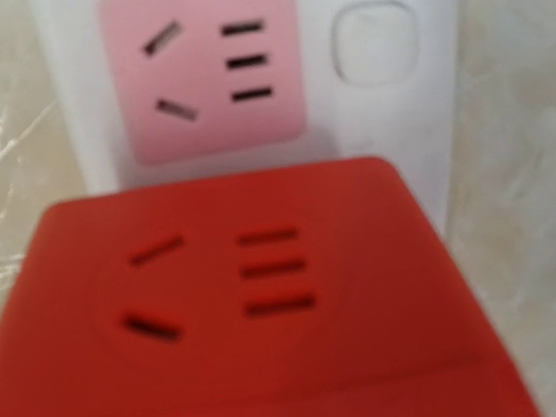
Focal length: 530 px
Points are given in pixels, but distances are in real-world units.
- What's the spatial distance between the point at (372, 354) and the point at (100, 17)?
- ~68 millimeters
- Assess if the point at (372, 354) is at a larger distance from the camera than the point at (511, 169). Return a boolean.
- false
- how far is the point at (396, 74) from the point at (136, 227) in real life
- ~58 millimeters
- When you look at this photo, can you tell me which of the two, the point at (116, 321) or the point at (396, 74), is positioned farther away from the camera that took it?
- the point at (396, 74)
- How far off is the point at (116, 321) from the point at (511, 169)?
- ~137 millimeters
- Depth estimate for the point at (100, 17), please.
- ~82 millimeters
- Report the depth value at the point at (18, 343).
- ~53 millimeters
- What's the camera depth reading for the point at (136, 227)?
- ~68 millimeters
